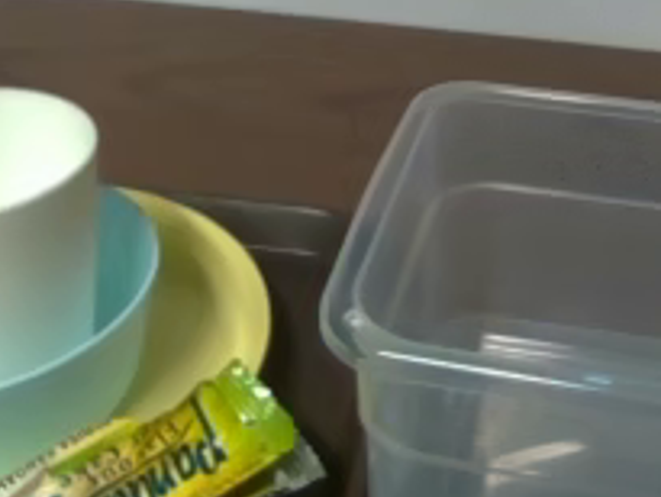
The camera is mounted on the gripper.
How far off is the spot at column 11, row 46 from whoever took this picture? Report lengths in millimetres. 591 millimetres
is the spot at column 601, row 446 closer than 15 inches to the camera yes
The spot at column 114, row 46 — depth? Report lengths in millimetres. 590 millimetres
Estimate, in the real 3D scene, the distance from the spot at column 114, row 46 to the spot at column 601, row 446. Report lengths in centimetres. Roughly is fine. 44 centimetres
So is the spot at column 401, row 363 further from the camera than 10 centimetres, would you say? yes
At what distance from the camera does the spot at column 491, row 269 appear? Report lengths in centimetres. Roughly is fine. 35 centimetres
